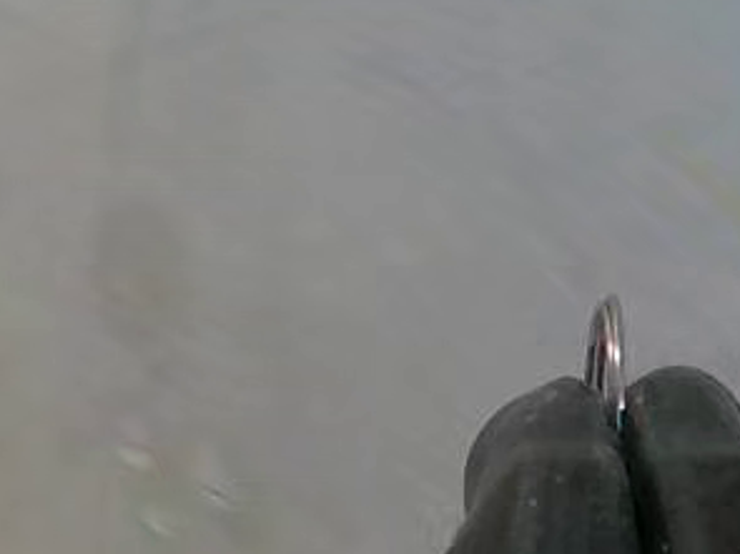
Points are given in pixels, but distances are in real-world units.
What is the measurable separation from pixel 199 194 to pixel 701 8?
188 mm

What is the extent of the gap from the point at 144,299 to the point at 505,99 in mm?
169

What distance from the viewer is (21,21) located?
43.3 cm

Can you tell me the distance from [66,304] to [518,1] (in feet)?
0.750

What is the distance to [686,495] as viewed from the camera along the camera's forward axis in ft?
0.220

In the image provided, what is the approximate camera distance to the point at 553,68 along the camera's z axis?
27.3 centimetres

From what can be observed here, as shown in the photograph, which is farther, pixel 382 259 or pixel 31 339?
pixel 31 339

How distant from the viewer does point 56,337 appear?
426 mm

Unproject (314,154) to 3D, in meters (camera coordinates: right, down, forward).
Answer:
(-0.016, -0.038, 0.331)

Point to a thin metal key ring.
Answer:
(608, 344)

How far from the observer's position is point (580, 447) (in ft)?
0.243

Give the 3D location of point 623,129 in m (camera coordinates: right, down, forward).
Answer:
(0.065, -0.038, 0.260)

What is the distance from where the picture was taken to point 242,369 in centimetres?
35.5

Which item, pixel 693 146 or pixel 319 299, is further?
pixel 319 299

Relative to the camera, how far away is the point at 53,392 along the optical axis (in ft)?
1.407

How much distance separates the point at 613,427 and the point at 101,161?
343 millimetres

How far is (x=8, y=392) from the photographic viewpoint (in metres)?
0.451

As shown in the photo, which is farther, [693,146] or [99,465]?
[99,465]
